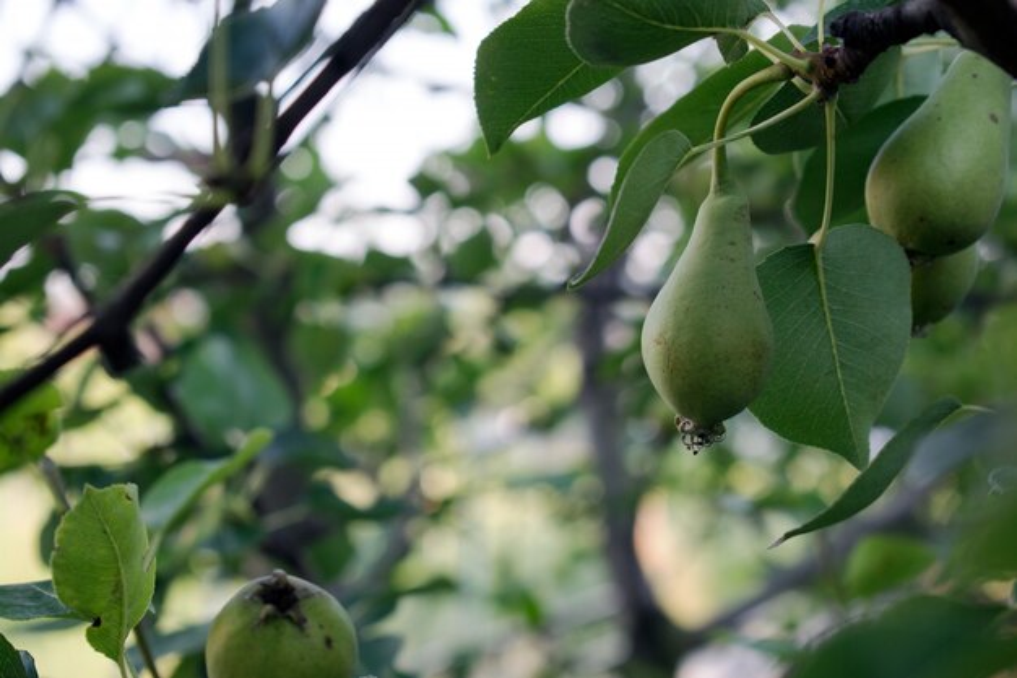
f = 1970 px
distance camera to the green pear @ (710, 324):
54 centimetres
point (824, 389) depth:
59 centimetres
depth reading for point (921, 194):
57 centimetres
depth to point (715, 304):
54 centimetres
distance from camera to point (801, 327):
60 centimetres
